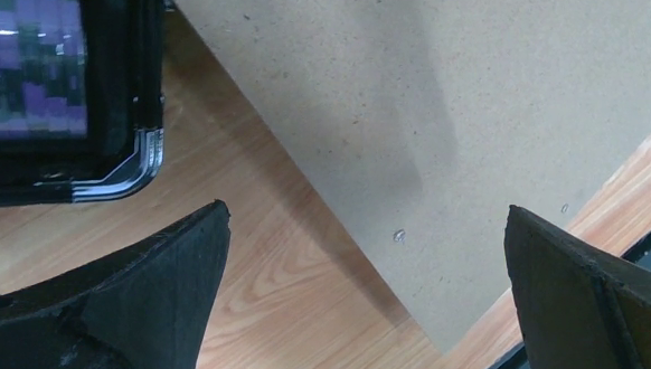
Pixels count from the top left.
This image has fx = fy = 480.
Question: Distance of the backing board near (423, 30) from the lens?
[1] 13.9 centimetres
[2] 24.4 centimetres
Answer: [1]

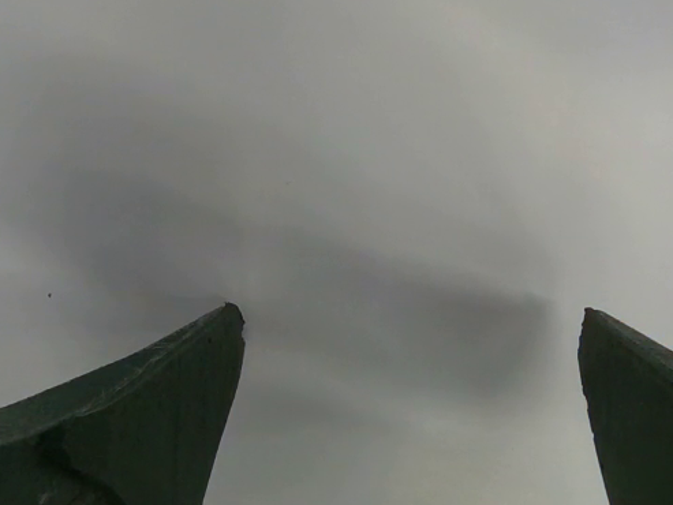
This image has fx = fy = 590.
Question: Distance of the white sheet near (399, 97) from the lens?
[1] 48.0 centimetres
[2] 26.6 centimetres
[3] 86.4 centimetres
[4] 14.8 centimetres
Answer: [4]

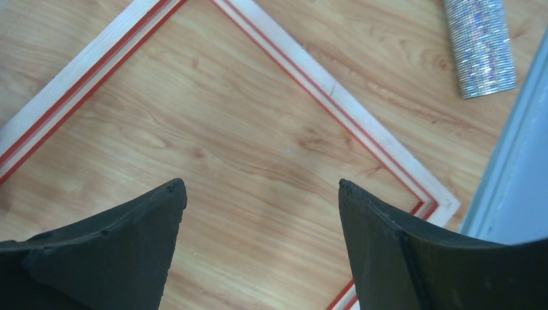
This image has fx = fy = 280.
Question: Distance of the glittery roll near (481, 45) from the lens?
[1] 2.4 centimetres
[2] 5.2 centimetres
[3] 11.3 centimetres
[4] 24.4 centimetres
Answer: [4]

